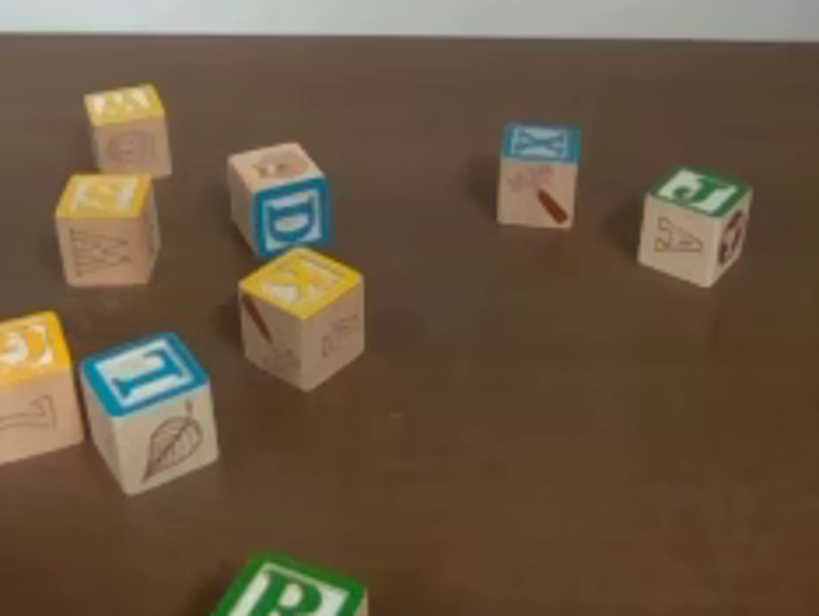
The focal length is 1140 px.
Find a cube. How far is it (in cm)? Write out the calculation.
Position in the image: (299, 299)
Edges: (302, 250), (302, 386)
Apparent size = 386 - 250 = 136 px
Physical size ≈ 4.5 cm
Depth = focal length * physical size / apparent size = 1140 * 4.5 / 136 = 37.7 cm
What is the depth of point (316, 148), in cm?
51.6
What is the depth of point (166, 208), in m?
0.47
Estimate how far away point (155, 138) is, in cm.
48.1
